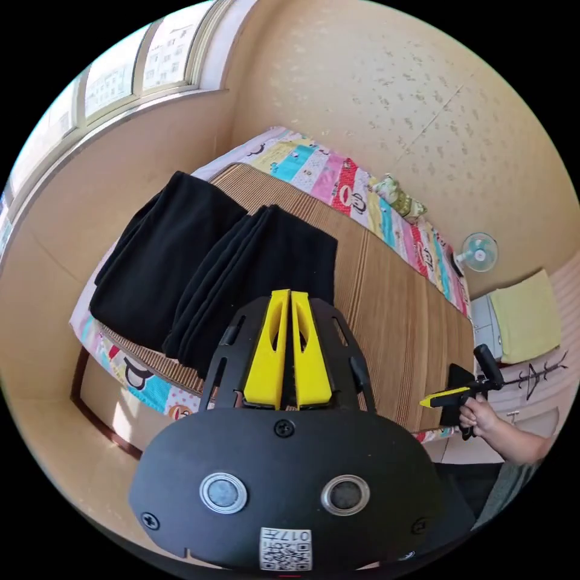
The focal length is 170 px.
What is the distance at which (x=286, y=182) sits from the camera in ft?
2.082

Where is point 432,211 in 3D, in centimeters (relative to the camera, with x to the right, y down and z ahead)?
(112.4, -68.9, 99.3)

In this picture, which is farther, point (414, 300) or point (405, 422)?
point (414, 300)

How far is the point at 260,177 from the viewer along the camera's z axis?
1.937 ft

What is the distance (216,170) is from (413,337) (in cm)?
107.6

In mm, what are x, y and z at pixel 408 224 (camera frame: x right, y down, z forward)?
(785, -492, 945)

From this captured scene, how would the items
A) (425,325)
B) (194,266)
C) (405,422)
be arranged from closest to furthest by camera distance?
1. (194,266)
2. (405,422)
3. (425,325)

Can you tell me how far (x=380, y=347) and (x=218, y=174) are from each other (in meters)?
0.889

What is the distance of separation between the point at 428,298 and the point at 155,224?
1140 mm

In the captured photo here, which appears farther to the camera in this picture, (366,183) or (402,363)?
(366,183)

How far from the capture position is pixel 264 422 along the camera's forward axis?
0.157ft

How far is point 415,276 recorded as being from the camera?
77.1cm

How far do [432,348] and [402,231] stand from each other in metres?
0.694

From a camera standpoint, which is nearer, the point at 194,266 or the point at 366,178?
the point at 194,266

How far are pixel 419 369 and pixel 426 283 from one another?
19.08 inches

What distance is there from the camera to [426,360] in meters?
0.633

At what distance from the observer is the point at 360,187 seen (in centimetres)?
85.3

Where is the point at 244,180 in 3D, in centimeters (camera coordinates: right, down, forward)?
(-18.8, -44.8, 55.6)

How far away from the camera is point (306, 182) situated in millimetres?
684

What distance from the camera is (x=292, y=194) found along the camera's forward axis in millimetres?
616

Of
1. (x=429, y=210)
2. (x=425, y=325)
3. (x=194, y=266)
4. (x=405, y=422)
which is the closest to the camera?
(x=194, y=266)

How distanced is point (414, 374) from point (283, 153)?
4.158ft

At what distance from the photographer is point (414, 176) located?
2.800ft
